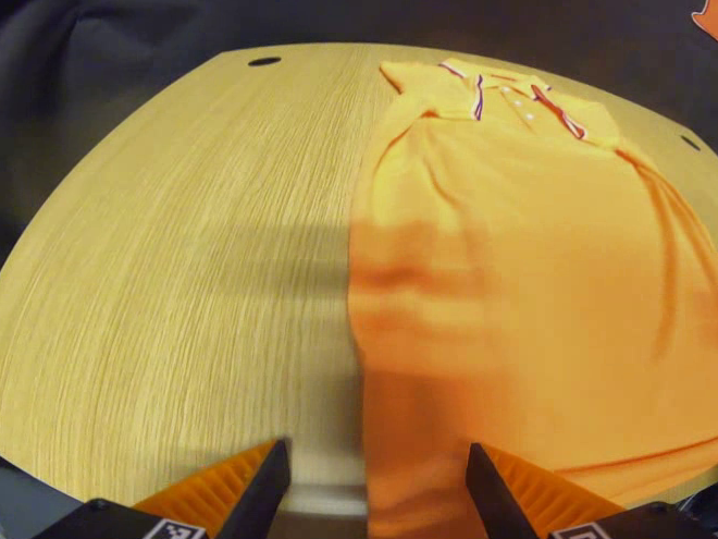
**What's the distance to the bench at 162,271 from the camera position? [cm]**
20.3 centimetres

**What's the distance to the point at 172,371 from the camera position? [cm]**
16.3 centimetres

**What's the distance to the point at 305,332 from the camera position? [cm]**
17.8 centimetres

